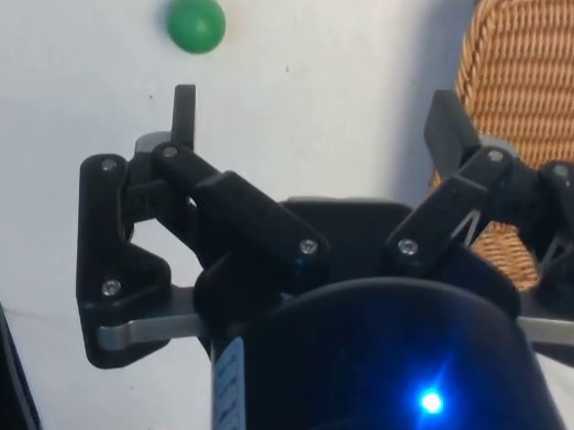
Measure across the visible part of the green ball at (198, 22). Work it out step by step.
True size ≈ 4.1 cm
Edge pixels: (167, 22), (224, 22)
Size in pixels = 224 − 167 = 57 px
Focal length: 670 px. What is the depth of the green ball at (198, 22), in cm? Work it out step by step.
Distance = focal length × true size ÷ size in pixels = 670 × 4.1 ÷ 57 = 48.2 cm
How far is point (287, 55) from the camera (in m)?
0.530
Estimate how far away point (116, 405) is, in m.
0.827
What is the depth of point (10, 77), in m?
0.539
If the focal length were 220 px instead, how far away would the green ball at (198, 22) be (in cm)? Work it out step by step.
Distance = focal length × true size ÷ size in pixels = 220 × 4.1 ÷ 57 = 15.8 cm
